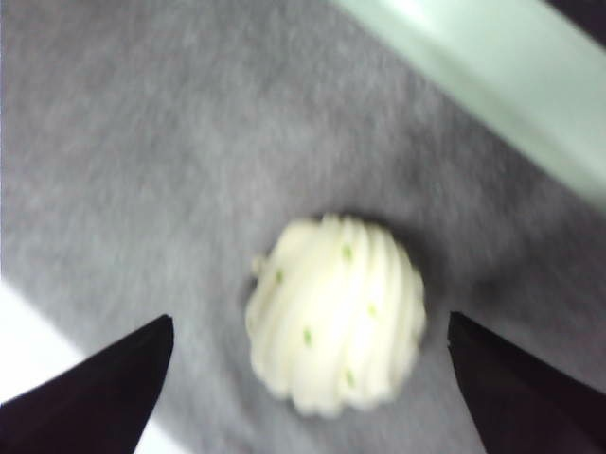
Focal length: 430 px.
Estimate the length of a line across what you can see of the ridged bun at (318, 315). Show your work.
Real size ≈ 5.4 cm
Opposite edges: (245, 315), (426, 315)
Size in pixels = 426 - 245 = 181 px
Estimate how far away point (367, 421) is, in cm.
14.3
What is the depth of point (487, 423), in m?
0.101
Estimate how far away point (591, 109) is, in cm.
8.0
